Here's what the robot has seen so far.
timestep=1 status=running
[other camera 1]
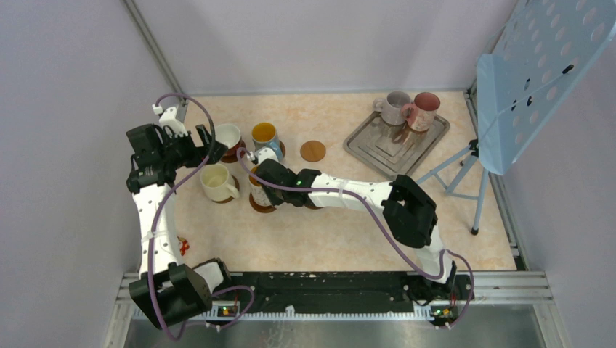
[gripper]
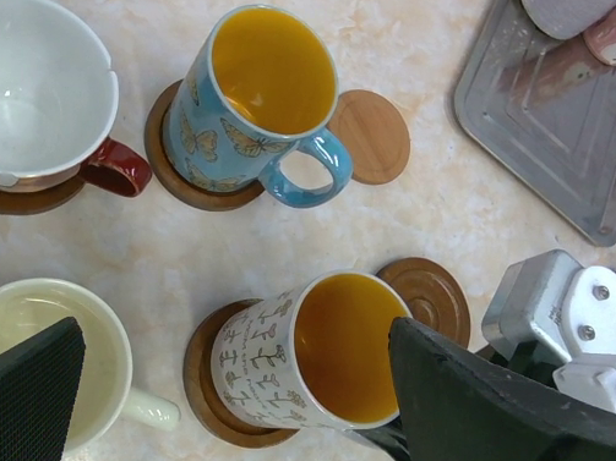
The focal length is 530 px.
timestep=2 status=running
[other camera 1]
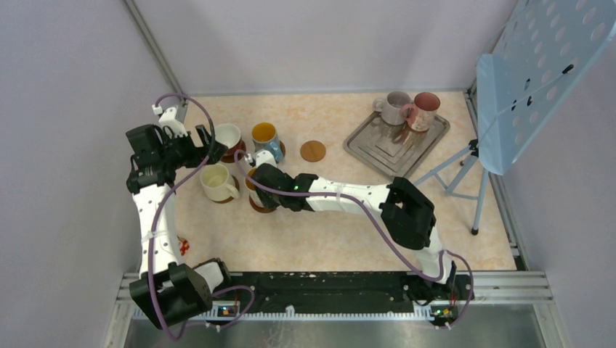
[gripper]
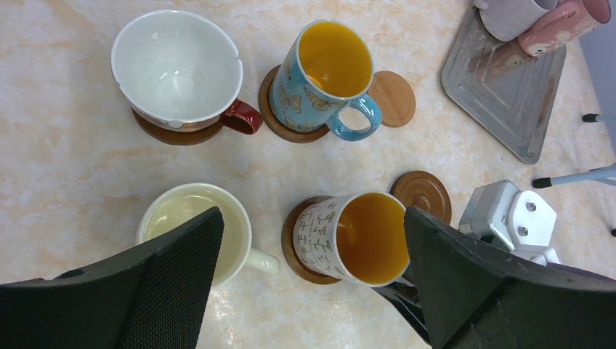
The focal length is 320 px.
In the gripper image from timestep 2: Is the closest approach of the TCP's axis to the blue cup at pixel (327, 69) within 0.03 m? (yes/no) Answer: No
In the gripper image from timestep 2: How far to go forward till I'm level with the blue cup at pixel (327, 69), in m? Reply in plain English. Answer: I'd say 0.249 m.
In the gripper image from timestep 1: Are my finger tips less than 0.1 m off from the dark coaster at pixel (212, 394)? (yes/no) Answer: No
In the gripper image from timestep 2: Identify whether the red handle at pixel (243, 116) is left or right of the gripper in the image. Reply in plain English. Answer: Left, as far as I can tell.
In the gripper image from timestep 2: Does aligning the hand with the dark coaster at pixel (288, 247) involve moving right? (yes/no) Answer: No
